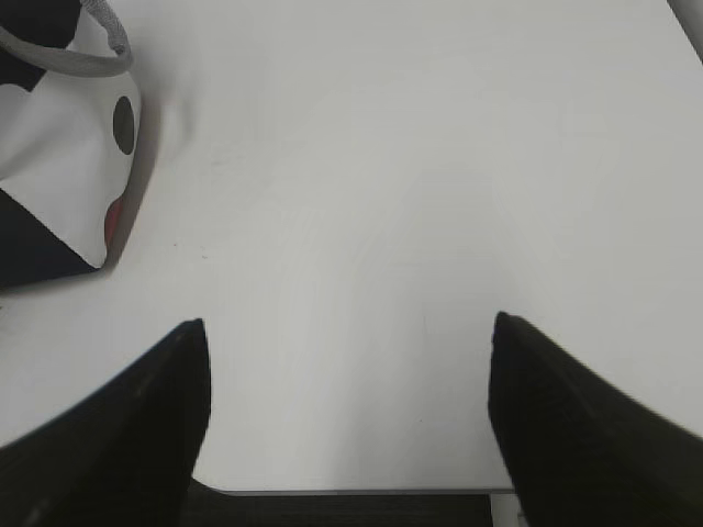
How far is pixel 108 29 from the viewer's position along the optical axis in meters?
0.407

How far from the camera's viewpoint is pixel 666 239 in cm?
38.9

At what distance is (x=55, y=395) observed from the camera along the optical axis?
1.186 ft

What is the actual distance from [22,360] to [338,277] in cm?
22.8

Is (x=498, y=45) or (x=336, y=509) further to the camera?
(x=498, y=45)

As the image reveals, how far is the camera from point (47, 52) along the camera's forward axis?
1.118ft

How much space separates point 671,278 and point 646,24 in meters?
0.288

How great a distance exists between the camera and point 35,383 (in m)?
0.367

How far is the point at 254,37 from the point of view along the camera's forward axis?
1.862ft

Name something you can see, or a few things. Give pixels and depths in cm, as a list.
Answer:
- white side panel (60, 165): 37.2 cm

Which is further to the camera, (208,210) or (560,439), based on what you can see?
(208,210)

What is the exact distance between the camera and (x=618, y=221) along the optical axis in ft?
1.316

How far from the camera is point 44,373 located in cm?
37.1

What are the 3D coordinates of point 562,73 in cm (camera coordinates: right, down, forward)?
(19.1, -15.6, 49.6)

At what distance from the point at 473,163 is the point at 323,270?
156 millimetres

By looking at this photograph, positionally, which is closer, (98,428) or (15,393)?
(98,428)

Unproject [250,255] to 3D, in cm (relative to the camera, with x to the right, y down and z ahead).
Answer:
(-7.9, 0.9, 41.3)

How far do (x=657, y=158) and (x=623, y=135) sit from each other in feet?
0.108
